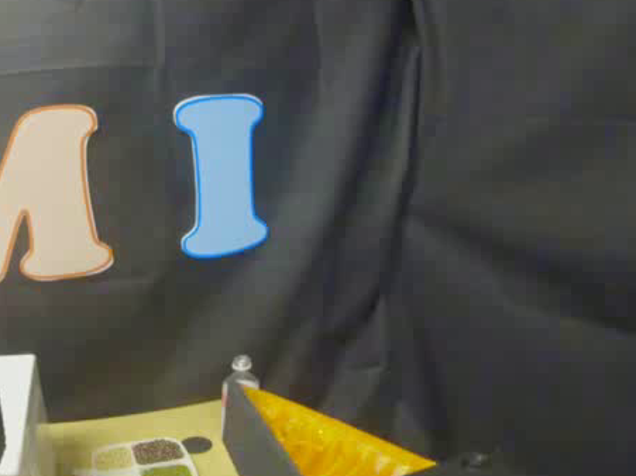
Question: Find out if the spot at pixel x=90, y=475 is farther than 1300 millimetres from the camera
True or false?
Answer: false

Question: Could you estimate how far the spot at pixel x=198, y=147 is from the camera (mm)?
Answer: 700 millimetres

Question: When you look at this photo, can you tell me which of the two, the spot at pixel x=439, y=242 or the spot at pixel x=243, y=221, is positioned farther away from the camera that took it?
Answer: the spot at pixel x=439, y=242

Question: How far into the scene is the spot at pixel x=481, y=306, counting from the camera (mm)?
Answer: 833 millimetres

